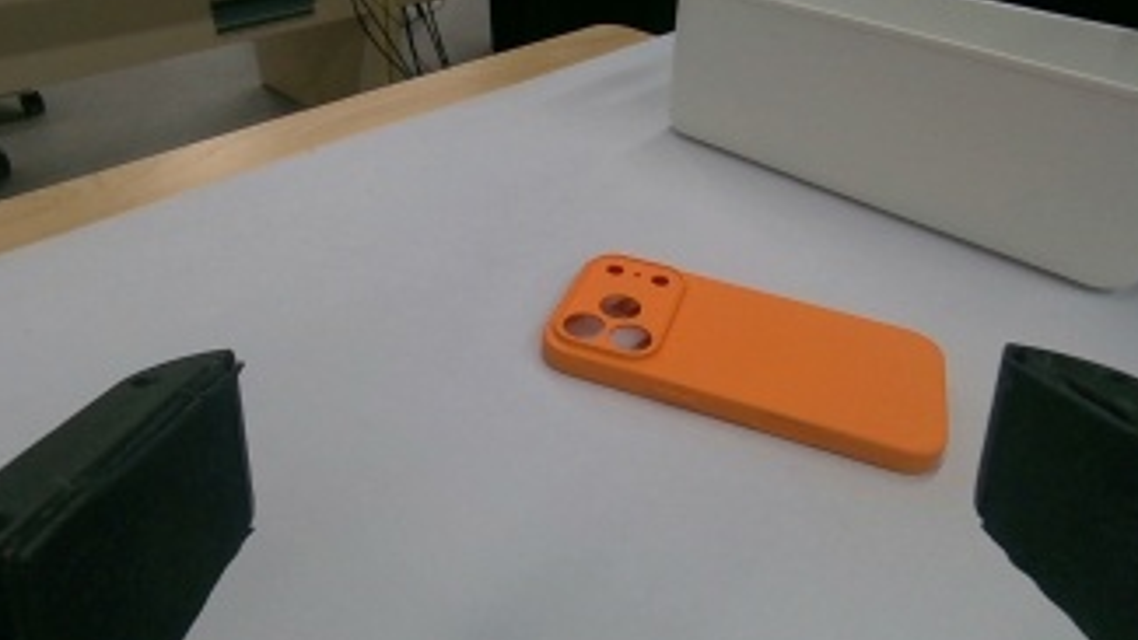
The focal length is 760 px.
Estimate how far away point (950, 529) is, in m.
0.247
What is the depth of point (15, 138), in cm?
176.4
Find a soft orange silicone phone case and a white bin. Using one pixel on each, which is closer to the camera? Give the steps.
Soft orange silicone phone case: at (814, 372), depth: about 28.8 cm
White bin: at (1034, 127), depth: about 33.8 cm
Depths: 28.8 < 33.8
Answer: soft orange silicone phone case
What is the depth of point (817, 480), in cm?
26.0
